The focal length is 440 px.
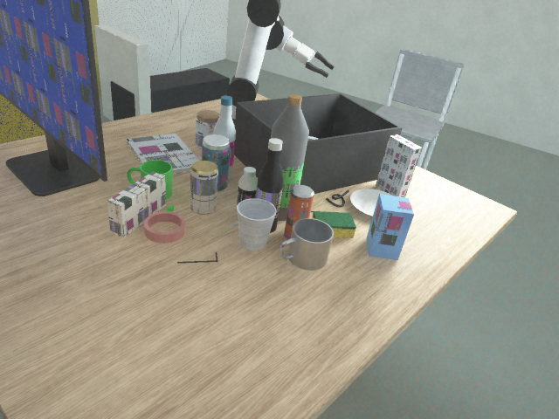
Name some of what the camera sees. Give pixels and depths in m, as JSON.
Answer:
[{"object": "sponge", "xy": [338, 223], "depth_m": 1.069}, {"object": "book", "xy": [163, 151], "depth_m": 1.318}, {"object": "bottle", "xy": [247, 185], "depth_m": 1.072}, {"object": "box", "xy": [397, 166], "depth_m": 1.237}]

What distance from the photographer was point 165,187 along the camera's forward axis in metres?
1.10

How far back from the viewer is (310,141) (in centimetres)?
112.7

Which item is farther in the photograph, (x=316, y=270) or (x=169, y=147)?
(x=169, y=147)

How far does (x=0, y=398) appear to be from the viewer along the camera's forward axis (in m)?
0.64

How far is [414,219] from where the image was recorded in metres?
1.20

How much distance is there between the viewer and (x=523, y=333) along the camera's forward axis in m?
2.03

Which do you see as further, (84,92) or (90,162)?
(90,162)

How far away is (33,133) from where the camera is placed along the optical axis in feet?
7.35

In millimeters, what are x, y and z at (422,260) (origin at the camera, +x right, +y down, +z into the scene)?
(343, 123, 1044)

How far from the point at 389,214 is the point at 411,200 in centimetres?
35.2

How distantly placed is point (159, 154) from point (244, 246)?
477 mm

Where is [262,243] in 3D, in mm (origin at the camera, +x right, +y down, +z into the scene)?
(-39, 79, 991)

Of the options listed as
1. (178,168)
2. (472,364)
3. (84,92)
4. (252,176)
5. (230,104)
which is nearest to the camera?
(84,92)

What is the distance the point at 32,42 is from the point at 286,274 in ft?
2.50

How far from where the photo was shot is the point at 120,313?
79.6 centimetres

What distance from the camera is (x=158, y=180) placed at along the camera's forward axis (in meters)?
1.03

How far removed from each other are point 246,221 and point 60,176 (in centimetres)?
54.7
